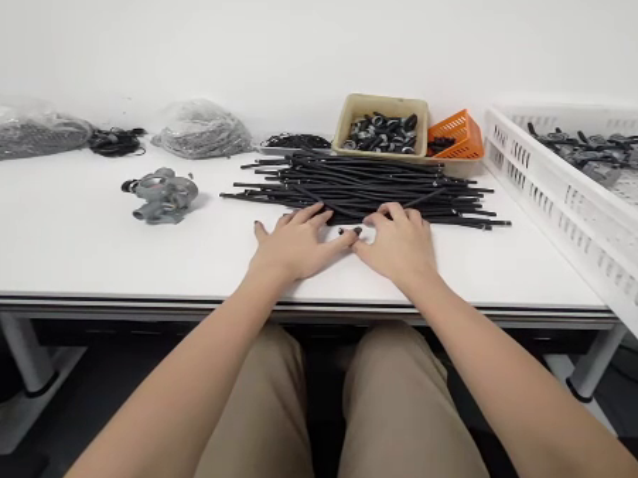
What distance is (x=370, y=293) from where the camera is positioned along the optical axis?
1.628 ft

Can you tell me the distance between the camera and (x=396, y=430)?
621mm

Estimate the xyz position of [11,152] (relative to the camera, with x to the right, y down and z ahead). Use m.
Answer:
(-0.513, -0.194, 0.784)

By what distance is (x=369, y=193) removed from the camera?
2.091 ft

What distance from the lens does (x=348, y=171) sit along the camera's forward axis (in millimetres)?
678

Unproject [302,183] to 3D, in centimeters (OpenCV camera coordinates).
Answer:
(-2.4, -10.6, 66.6)

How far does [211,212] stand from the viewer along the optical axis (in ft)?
2.109

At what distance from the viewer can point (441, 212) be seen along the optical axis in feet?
2.087

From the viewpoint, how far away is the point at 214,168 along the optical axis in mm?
759

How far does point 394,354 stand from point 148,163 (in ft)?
1.786

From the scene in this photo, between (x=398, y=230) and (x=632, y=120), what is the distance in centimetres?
66.4

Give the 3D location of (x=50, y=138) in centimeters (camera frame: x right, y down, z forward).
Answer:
(-45.9, -22.9, 78.8)

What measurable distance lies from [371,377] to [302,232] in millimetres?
308

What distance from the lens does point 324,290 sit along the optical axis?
1.666 feet

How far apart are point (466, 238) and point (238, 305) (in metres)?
0.332

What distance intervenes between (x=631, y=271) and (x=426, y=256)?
0.203 metres

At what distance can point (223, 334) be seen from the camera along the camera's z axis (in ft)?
1.269

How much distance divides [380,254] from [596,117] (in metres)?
0.642
